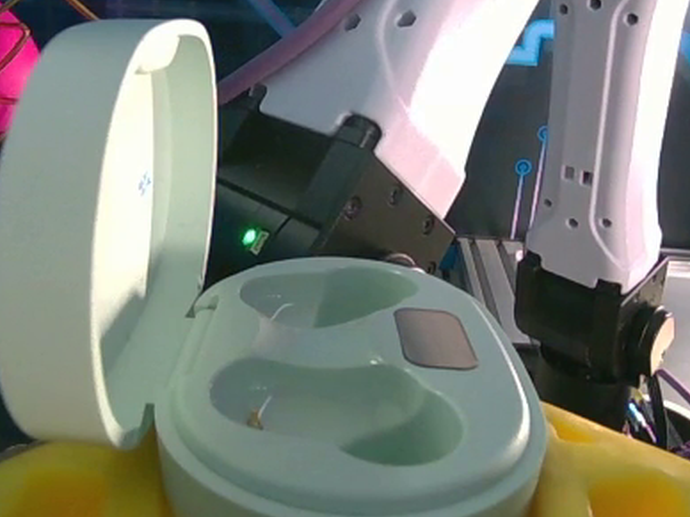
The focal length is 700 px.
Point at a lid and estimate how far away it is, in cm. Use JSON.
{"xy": [73, 224], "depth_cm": 5.0}
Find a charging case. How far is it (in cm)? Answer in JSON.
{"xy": [345, 416], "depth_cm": 7.2}
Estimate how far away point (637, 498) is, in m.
0.069
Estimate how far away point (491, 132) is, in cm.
72.5
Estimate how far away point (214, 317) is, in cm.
8.5
